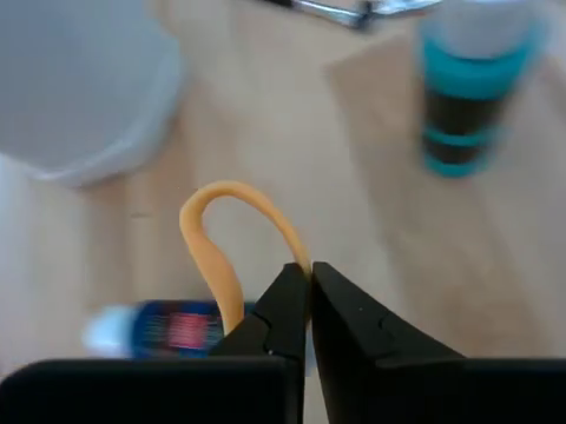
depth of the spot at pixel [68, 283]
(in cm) 23.1 cm
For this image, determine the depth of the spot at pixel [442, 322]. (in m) 0.161 m
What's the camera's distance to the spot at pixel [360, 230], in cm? 18.5 cm
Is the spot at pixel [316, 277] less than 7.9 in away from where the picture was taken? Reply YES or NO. YES
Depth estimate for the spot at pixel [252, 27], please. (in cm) 24.9 cm
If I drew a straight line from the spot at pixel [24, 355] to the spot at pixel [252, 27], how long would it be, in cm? 24.9 cm
